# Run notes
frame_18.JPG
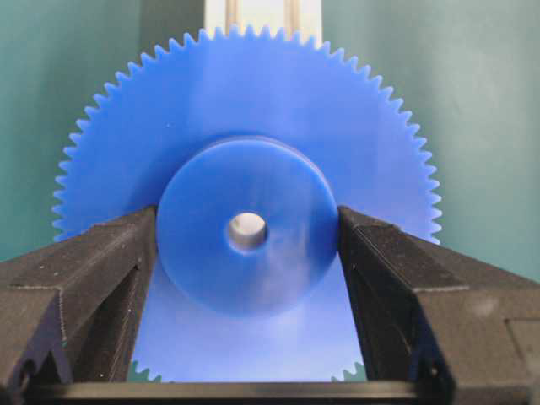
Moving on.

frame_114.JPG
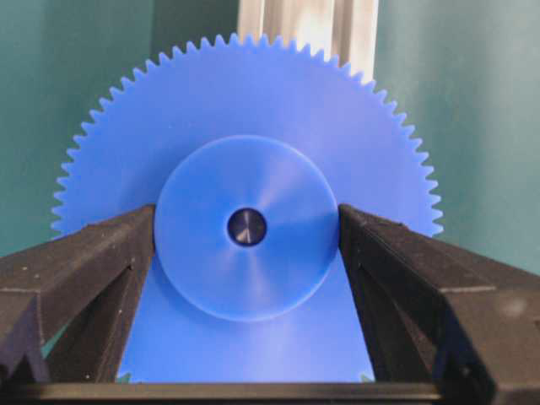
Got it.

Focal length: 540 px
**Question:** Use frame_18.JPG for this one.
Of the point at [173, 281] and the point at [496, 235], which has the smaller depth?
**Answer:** the point at [173, 281]

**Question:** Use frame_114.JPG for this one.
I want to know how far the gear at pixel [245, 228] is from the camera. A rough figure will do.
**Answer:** 6 inches

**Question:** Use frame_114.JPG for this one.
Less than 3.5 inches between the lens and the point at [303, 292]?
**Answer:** nope

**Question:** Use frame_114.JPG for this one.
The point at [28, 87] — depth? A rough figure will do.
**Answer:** 9 inches

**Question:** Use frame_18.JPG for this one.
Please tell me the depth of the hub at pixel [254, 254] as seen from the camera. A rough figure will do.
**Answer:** 6 inches

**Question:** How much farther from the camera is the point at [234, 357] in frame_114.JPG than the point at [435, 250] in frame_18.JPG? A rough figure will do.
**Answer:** 2 inches

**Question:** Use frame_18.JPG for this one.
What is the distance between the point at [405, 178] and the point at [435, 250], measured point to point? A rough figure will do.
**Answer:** 2 inches

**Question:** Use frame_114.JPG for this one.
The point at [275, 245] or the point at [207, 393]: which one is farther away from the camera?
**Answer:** the point at [275, 245]

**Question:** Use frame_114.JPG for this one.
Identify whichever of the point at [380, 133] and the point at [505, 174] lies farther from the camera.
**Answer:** the point at [505, 174]

